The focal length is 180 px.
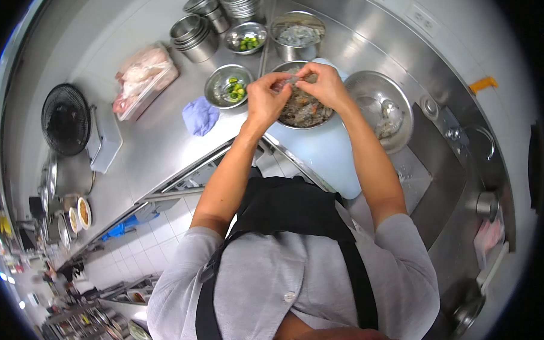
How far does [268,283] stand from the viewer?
0.171 meters

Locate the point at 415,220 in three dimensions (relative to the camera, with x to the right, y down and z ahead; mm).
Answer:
(836, 290, 799)

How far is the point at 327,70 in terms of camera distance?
32.5 centimetres

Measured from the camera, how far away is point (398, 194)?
31.4 centimetres

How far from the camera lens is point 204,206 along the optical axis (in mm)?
357

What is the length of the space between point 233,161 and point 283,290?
0.268m

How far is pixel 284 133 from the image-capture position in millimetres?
566

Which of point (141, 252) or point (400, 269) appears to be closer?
point (400, 269)

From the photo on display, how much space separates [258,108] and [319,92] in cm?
13.1

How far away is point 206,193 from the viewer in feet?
1.199

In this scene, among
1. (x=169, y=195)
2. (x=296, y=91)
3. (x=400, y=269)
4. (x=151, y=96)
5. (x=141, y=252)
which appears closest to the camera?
(x=400, y=269)

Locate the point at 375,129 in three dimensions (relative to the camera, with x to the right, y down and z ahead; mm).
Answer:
(340, -131, 524)

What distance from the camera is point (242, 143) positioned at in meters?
0.372

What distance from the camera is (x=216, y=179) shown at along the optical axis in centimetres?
37.1

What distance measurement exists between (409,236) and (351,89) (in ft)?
1.437

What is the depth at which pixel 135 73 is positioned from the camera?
19.20 inches

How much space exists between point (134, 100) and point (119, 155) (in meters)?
0.322

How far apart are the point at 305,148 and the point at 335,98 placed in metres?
0.230

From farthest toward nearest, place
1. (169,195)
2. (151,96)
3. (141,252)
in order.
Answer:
1. (141,252)
2. (169,195)
3. (151,96)

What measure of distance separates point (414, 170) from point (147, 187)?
4.358 ft

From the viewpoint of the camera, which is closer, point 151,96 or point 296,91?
point 296,91

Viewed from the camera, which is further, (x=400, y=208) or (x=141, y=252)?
(x=141, y=252)

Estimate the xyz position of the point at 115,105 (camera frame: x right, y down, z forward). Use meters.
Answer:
(-0.674, -0.282, 0.548)
